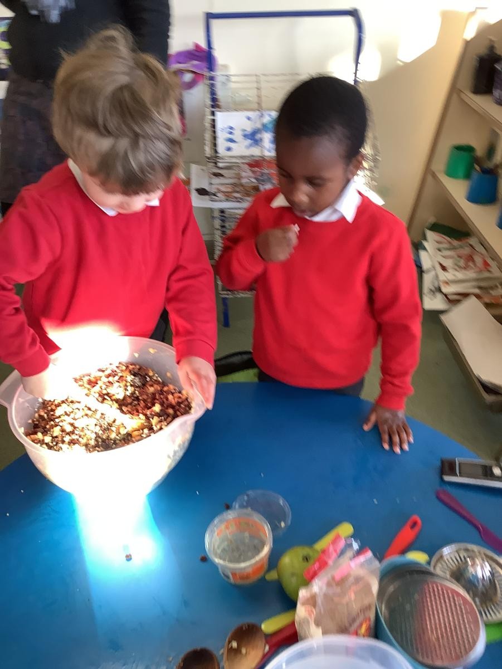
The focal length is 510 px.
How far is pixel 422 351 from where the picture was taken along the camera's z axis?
215 centimetres

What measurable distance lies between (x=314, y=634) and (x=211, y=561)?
0.19 meters

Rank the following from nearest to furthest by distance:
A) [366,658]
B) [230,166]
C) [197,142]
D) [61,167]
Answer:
[366,658]
[61,167]
[230,166]
[197,142]

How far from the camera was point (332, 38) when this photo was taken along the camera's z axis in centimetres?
212

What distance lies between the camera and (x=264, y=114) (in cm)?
195

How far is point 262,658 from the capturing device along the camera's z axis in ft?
2.02

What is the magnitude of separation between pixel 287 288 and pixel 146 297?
28cm

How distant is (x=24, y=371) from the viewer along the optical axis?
2.77 feet

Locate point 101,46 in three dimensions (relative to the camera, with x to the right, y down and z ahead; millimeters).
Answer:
(-217, -418, 744)

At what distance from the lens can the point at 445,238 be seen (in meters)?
2.57

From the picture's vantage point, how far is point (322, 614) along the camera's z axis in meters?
0.59

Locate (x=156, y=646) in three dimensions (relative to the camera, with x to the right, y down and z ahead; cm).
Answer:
(-12, 39, 64)

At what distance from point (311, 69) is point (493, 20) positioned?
79 cm

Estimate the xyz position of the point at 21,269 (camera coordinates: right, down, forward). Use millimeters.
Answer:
(-367, -104, 820)

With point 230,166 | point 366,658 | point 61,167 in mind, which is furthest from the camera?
point 230,166

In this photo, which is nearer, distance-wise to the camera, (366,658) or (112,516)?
(366,658)

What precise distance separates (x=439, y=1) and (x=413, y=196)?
87 centimetres

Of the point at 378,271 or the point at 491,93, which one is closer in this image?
the point at 378,271

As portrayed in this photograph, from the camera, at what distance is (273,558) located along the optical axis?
725mm

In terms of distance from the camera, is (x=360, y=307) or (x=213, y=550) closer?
(x=213, y=550)

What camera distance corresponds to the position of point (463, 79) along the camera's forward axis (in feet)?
7.43

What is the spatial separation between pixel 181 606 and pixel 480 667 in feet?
1.22

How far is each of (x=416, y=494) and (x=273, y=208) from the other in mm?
590
